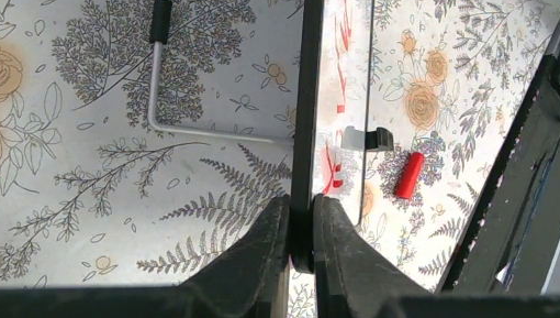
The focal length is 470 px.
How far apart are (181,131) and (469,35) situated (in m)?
0.299

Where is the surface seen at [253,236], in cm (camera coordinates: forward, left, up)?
(10.5, 0.6, -1.7)

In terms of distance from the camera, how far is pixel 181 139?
296mm

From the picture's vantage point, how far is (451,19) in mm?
426

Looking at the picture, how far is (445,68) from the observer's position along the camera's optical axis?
1.372 feet

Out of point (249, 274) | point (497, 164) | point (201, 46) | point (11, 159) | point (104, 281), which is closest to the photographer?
point (249, 274)

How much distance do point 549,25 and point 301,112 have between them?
49.9 cm

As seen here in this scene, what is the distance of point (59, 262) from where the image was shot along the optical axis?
26.2cm

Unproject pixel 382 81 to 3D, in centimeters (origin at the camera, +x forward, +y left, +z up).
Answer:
(38.0, -8.4, 6.3)

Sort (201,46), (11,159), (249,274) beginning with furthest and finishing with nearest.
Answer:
(201,46) > (11,159) > (249,274)

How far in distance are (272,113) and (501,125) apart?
0.856 ft

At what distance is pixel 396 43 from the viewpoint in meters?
0.390

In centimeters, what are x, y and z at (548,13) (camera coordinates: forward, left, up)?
(51.1, -30.6, 16.5)

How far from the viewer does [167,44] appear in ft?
0.962

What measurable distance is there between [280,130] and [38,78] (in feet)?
0.491

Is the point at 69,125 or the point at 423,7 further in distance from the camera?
the point at 423,7

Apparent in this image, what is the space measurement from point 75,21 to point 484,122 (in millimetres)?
361

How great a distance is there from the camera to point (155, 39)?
286 mm

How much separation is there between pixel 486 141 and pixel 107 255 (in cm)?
35.1

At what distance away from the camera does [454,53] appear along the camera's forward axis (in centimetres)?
42.6

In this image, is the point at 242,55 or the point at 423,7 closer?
the point at 242,55

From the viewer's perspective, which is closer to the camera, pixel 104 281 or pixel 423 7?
pixel 104 281

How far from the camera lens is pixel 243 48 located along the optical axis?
1.045 ft
